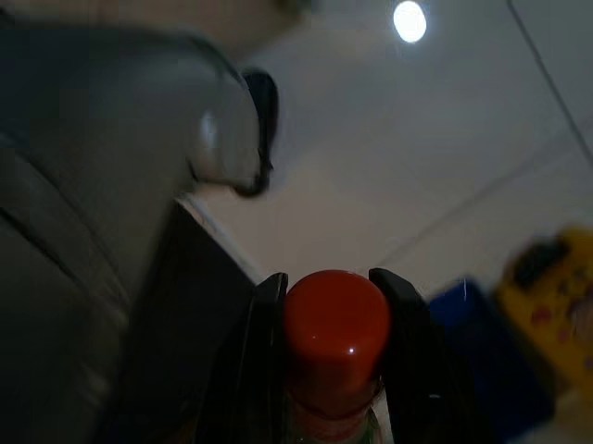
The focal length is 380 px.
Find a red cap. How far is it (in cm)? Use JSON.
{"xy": [336, 312], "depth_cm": 8.1}
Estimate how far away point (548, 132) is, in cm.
60.4
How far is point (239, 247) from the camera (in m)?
0.663
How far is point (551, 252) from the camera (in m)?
0.638
